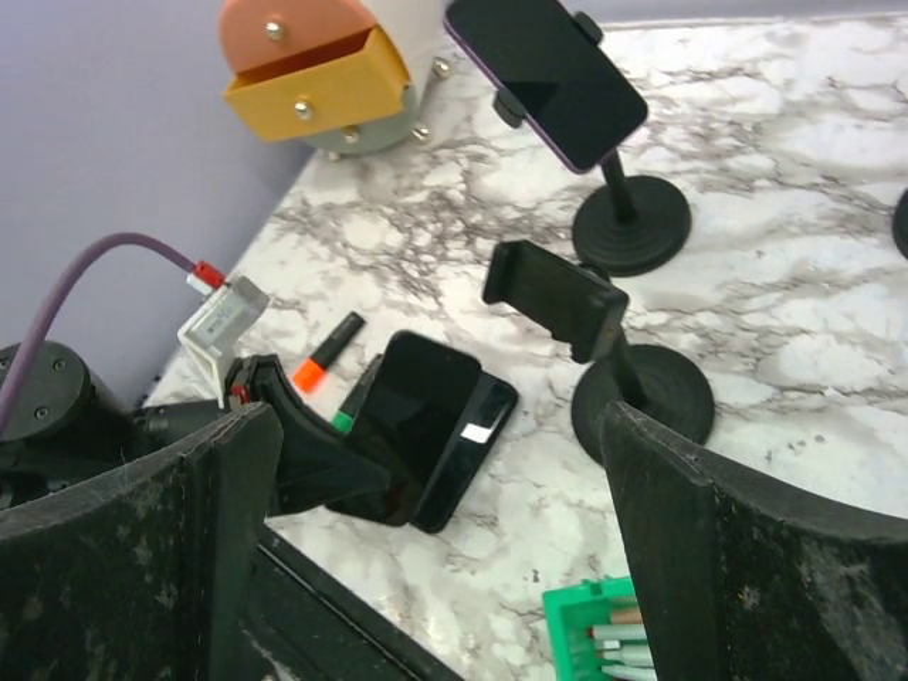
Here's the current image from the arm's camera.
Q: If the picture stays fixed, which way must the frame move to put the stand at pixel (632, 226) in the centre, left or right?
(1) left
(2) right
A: (2)
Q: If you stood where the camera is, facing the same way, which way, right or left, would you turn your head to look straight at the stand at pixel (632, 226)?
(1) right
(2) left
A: (1)
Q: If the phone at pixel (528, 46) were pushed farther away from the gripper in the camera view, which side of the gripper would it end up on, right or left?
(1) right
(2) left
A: (1)
